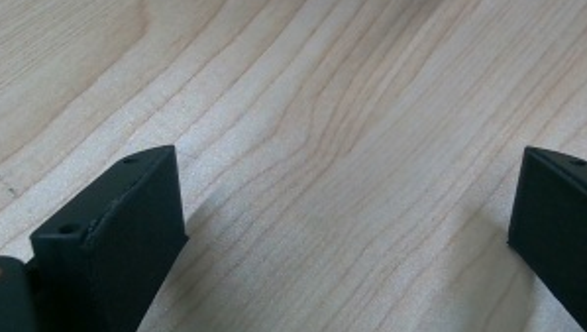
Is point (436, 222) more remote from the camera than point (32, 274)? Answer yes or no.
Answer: yes
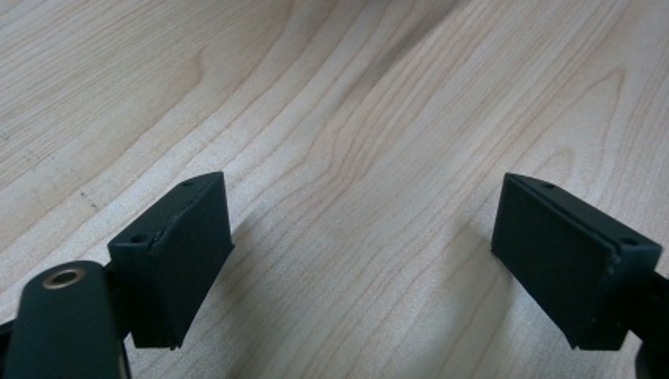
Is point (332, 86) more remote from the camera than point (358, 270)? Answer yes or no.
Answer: yes
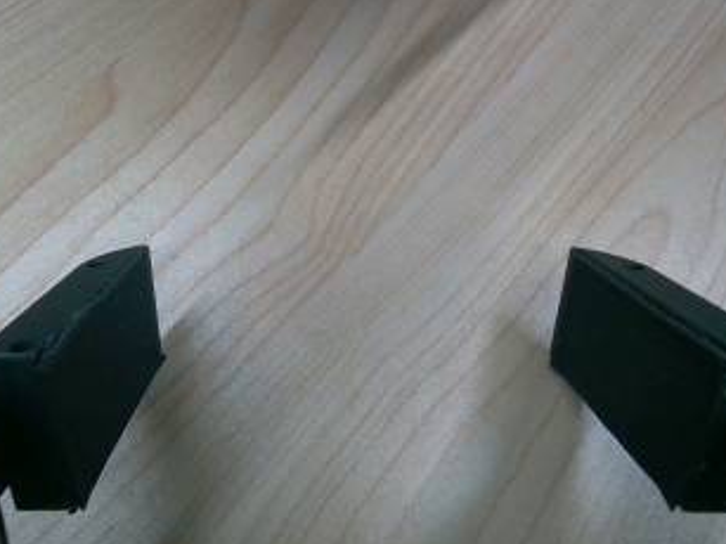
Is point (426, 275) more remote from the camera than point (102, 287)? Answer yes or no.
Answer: yes
